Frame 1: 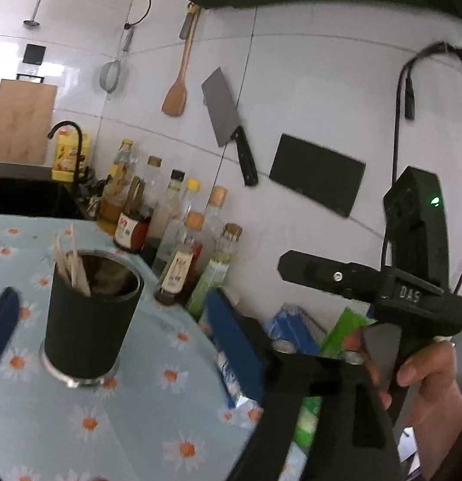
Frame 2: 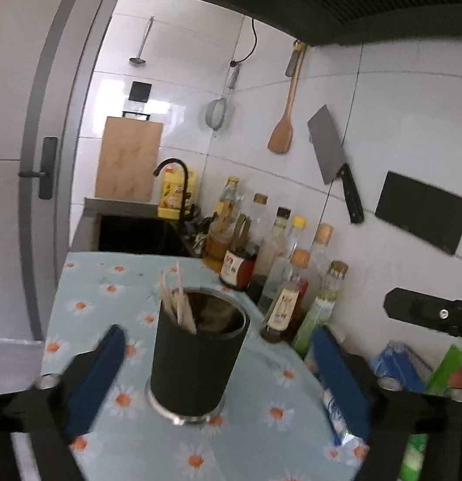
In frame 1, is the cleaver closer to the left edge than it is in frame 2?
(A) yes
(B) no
(A)

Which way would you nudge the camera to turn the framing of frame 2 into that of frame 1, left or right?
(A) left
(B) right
(B)

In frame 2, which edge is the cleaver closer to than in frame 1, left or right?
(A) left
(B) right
(B)

